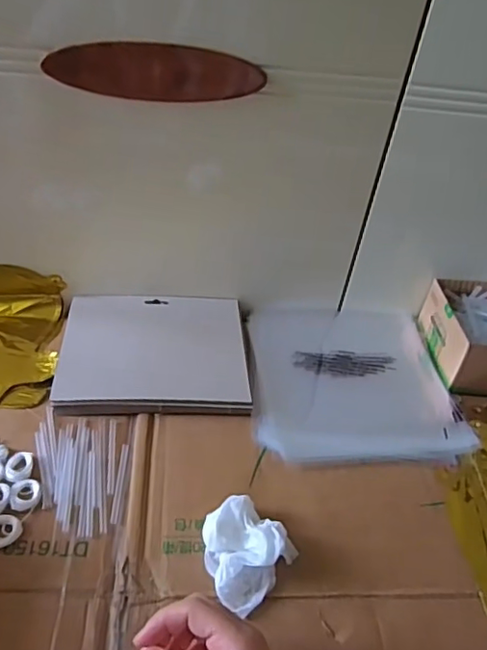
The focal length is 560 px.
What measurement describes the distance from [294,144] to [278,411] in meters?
0.336

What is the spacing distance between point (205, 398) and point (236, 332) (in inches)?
3.96

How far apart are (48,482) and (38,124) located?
388 mm

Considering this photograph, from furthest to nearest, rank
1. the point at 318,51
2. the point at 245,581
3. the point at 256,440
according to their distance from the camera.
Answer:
the point at 318,51 > the point at 256,440 > the point at 245,581

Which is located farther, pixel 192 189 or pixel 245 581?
pixel 192 189

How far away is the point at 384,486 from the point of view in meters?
0.524

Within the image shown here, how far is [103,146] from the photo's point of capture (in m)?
0.653

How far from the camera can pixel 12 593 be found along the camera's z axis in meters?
0.409

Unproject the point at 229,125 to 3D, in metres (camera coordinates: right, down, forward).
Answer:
(-0.017, -0.245, 0.685)

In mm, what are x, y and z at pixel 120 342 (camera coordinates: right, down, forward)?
(-135, 19, 609)

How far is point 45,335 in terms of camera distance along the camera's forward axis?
0.622 m

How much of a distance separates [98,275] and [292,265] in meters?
0.246

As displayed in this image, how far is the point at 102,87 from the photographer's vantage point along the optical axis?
19.85 inches

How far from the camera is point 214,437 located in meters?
0.540

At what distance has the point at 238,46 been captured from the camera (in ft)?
3.814

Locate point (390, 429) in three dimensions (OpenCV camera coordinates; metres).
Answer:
(0.151, 0.107, 0.578)

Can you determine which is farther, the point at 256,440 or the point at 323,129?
the point at 323,129

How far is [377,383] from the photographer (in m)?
0.623

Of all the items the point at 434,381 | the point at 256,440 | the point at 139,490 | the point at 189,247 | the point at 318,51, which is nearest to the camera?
the point at 139,490

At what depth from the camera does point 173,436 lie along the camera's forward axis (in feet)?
1.759

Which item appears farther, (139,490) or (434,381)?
(434,381)

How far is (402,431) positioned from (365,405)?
46mm

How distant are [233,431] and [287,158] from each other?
35.3cm
